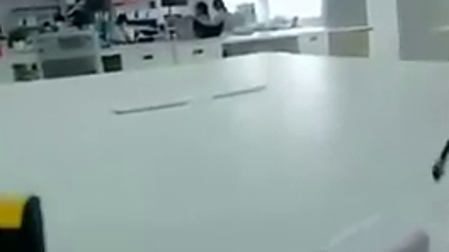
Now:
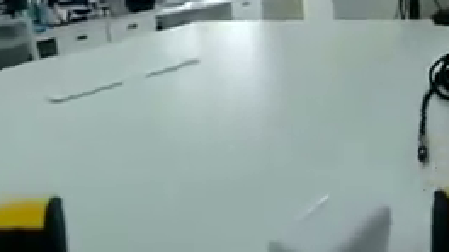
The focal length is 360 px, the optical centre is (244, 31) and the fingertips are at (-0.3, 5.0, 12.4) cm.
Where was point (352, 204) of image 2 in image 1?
[392, 227]
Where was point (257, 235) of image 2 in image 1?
out of view
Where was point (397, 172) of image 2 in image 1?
[438, 204]
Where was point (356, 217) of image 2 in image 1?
[394, 238]
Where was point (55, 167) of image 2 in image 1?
[104, 175]
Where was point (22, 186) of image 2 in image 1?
[55, 187]
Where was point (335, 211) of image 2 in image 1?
[375, 233]
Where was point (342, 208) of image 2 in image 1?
[382, 231]
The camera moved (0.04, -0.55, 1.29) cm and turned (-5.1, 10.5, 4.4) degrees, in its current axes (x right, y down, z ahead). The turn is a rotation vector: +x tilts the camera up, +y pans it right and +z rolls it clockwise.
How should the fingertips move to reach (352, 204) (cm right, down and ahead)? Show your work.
Same point in image 1: (392, 227)
Lens distortion: too large to triangulate
Estimated depth ≈ 14.0 cm
Right of the camera ≈ 4.8 cm
Down from the camera ≈ 7.6 cm
From the fingertips = (right, down, depth) - fingertips = (4.8, 7.6, 14.0) - (-0.3, 5.0, 12.4) = (5.1, 2.6, 1.6) cm
Between the fingers? no
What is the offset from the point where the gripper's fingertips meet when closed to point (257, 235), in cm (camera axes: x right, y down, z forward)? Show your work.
Same point in image 1: out of view, so can't triangulate
Estimated depth ≈ 19.0 cm
Right of the camera ≈ 0.8 cm
Down from the camera ≈ 12.2 cm
From the fingertips = (right, down, depth) - fingertips = (0.8, 12.2, 19.0) - (-0.3, 5.0, 12.4) = (1.1, 7.2, 6.6) cm
Between the fingers? no
